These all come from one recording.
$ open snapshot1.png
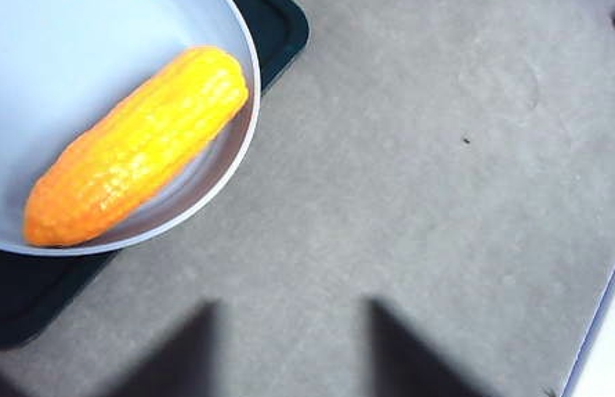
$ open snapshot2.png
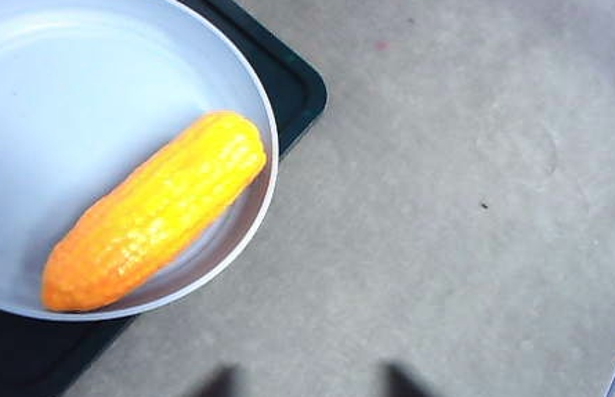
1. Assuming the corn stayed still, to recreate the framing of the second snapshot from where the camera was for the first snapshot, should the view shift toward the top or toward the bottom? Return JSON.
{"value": "toward the top"}
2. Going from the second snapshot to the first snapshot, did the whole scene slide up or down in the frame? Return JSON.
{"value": "up"}
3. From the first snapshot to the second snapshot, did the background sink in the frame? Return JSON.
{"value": "yes"}
